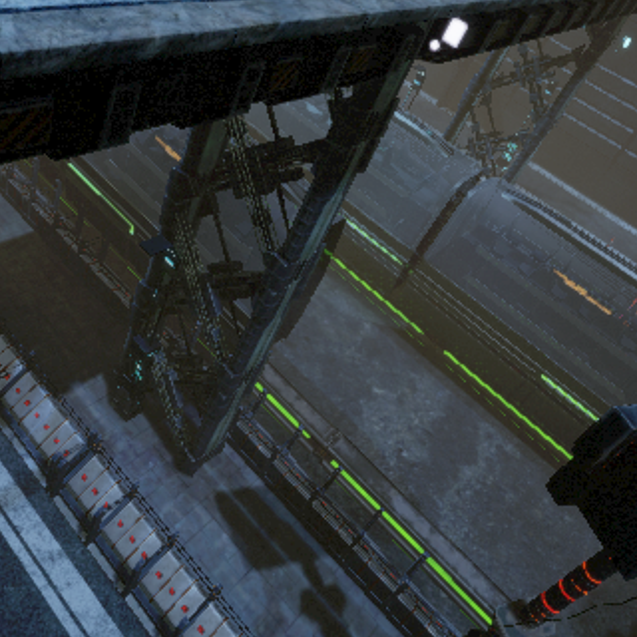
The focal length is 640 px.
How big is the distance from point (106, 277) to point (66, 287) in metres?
1.18

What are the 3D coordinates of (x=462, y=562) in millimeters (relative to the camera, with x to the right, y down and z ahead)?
(3323, 5569, 16879)

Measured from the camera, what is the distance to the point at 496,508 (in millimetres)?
19344

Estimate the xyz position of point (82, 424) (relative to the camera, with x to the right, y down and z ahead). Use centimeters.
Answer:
(-539, 231, 1469)

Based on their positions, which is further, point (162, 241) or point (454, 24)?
point (162, 241)

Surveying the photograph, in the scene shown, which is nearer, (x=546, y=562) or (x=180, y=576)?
(x=180, y=576)

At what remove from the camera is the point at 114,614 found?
12.7 metres

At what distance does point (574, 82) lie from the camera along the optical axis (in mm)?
19229

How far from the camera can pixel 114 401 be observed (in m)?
15.1

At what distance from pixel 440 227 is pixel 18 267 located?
511 inches

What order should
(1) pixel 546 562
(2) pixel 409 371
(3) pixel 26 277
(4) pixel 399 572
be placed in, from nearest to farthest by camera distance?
(4) pixel 399 572
(3) pixel 26 277
(1) pixel 546 562
(2) pixel 409 371

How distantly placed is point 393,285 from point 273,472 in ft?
27.8

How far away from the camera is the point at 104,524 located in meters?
13.1

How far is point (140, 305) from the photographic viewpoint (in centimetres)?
1336

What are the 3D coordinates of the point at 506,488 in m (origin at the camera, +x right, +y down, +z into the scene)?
(5.25, 4.60, 19.97)

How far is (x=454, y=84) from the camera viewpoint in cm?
3455

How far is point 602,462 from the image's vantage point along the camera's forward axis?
703 centimetres

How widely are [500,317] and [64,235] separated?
12.9 metres

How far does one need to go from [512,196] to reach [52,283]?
43.8 feet

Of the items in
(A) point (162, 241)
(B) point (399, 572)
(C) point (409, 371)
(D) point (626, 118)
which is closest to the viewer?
(A) point (162, 241)

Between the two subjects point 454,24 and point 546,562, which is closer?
point 454,24

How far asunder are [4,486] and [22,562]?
155 centimetres

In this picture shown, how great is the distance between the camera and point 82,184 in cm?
1804
